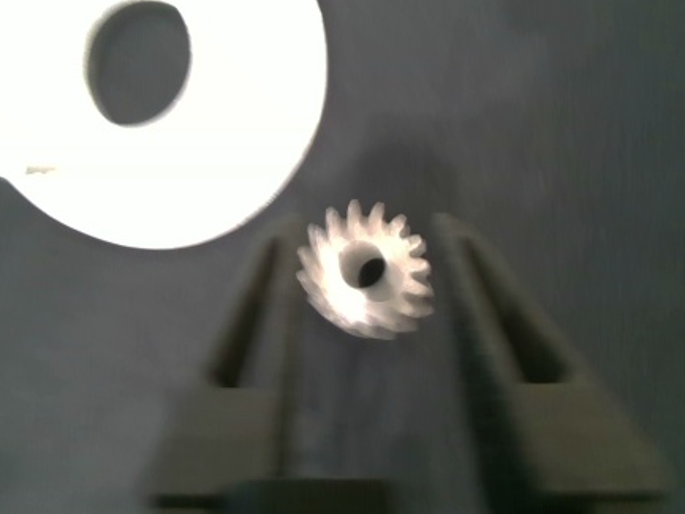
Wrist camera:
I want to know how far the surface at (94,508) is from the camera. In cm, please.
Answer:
Seen from the camera, the surface at (94,508) lies at a depth of 22.5 centimetres.
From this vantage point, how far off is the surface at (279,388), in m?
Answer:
The surface at (279,388) appears at a camera distance of 0.077 metres.
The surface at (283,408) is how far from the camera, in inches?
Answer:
Measured from the camera, the surface at (283,408) is 3.0 inches away.
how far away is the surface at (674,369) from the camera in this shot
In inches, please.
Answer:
The camera is separated from the surface at (674,369) by 7.5 inches.
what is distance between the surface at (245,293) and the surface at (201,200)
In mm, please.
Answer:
The surface at (201,200) lies at a distance from the surface at (245,293) of about 107 millimetres.
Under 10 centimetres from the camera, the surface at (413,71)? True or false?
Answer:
false
